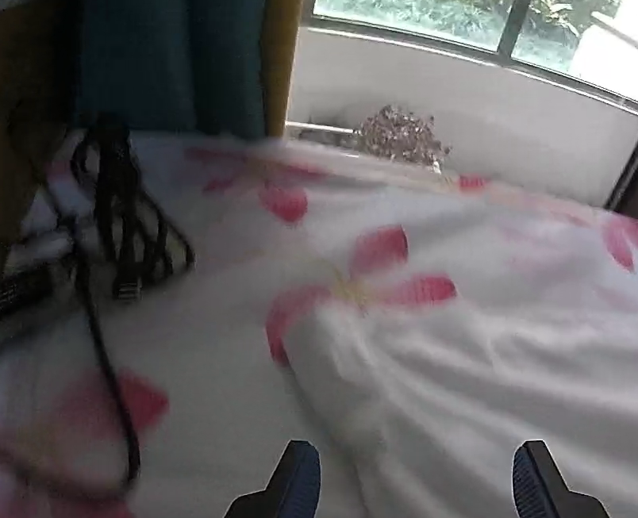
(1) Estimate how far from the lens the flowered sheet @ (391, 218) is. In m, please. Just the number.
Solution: 0.285
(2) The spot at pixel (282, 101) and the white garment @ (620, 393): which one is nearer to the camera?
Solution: white garment @ (620, 393)
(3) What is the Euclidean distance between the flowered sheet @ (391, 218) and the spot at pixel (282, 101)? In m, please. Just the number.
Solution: 0.102
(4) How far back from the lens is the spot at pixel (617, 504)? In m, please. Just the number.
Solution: 0.156
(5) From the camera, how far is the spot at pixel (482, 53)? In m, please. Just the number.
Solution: 1.630
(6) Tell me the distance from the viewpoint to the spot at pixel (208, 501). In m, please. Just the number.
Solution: 0.147
